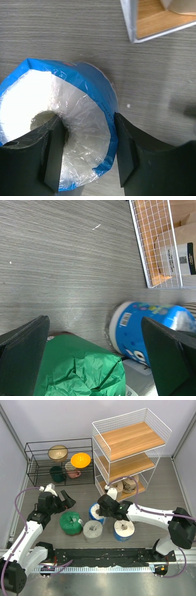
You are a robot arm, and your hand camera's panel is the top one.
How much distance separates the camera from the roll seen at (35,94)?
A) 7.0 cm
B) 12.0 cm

B)

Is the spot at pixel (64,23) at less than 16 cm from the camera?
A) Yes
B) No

B)

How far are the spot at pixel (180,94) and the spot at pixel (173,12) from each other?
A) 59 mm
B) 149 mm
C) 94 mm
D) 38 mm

C)

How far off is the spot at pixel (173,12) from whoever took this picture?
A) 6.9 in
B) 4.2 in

A)

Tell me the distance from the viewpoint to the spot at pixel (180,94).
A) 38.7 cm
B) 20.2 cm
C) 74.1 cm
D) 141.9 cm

B)

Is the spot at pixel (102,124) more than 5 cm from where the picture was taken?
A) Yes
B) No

A)

